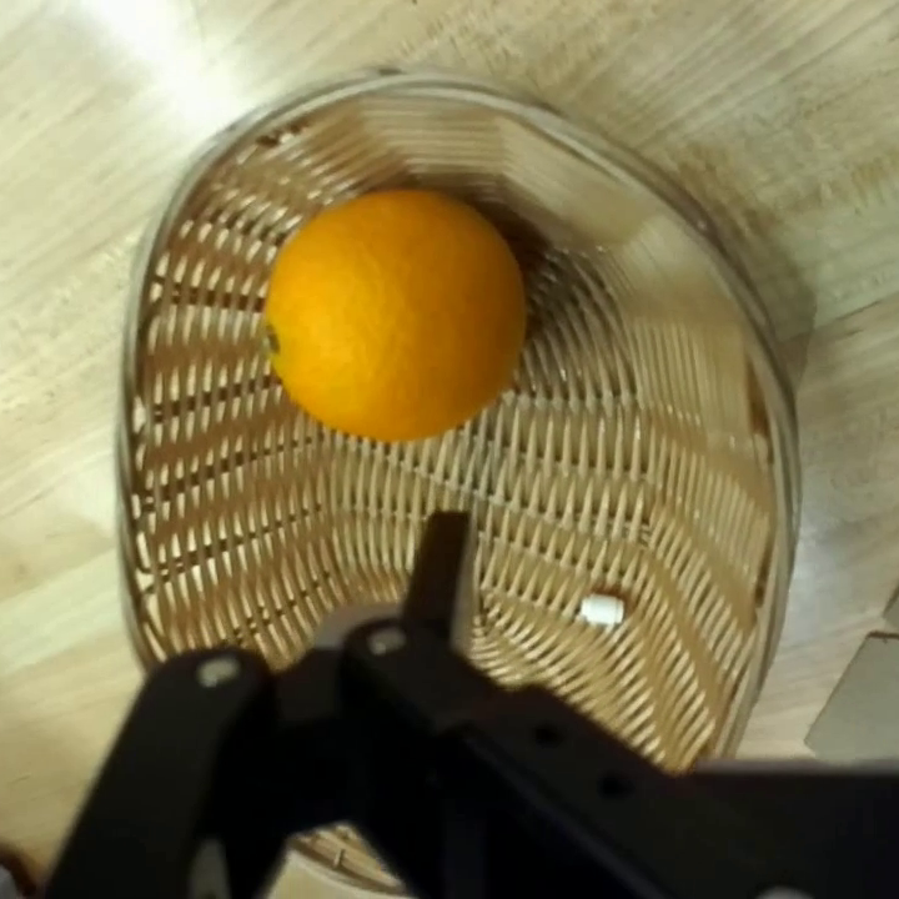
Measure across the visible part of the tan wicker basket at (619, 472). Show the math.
True size ≈ 14.8 cm
Edge pixels: (127, 336), (795, 468)
Apparent size = √((795 − 127)² + (468 − 336)²) = 681 px
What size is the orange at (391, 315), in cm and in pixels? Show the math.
True size ≈ 5.5 cm
Edge pixels: (272, 332), (524, 298)
Apparent size = √((524 − 272)² + (332 − 298)²) = 254 px
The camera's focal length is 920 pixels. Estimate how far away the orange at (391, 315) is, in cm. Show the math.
Depth = focal length × true size ÷ apparent size = 920 × 5.5 ÷ 254 = 19.9 cm
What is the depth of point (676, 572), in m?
0.239
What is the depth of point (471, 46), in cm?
21.5
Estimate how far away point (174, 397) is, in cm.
22.4
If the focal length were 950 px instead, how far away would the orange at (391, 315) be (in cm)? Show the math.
Depth = focal length × true size ÷ apparent size = 950 × 5.5 ÷ 254 = 20.6 cm
